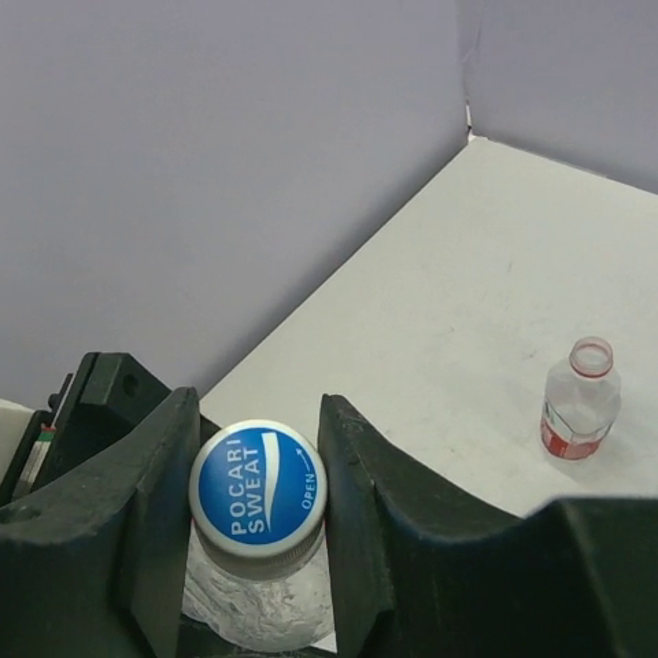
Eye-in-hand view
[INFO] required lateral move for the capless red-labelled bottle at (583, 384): right
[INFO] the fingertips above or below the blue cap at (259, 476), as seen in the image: above
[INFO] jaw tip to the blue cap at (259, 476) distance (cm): 2.8
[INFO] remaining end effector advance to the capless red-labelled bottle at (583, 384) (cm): 19.6
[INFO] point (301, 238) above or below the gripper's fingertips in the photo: above
